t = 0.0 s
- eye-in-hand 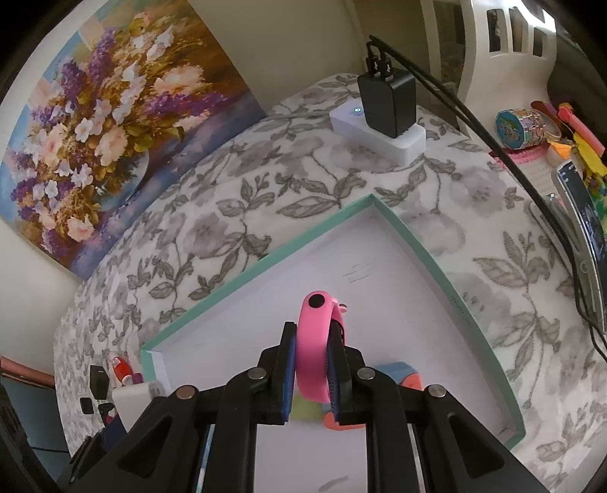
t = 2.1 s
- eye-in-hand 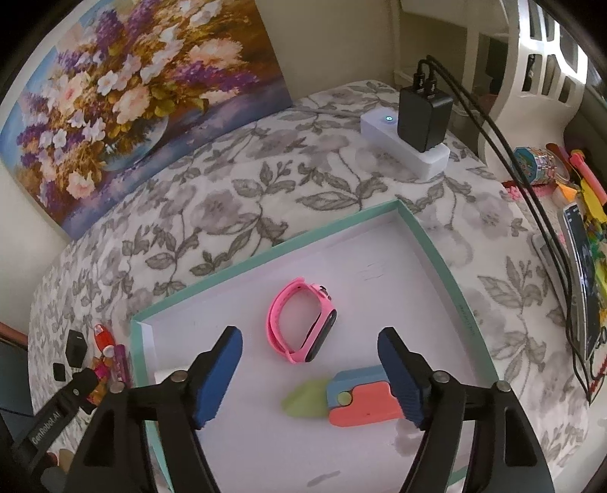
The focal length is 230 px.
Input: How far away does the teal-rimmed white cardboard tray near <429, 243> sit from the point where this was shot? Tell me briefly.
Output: Maybe 16.5 centimeters.
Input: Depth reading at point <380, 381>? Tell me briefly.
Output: Roughly 14.0 centimeters.
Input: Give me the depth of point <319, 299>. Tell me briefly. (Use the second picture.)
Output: 17.5 centimeters, roughly.
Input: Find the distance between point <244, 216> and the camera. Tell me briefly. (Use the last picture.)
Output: Its depth is about 24.8 centimeters.
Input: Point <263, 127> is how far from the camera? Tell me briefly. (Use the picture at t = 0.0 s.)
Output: Roughly 32.4 centimeters from the viewpoint.
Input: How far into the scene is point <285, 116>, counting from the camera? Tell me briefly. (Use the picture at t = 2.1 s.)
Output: Somewhere near 32.2 centimeters.
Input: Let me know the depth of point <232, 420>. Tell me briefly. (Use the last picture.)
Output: Approximately 16.3 centimeters.
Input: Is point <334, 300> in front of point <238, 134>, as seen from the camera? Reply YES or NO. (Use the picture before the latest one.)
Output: YES
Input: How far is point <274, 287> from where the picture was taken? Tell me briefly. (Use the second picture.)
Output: 20.4 centimeters, roughly.
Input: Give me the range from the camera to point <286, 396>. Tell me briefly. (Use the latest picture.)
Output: I'd estimate 16.5 centimeters.
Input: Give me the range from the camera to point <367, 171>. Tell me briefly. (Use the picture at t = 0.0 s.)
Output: That's 22.6 centimeters.
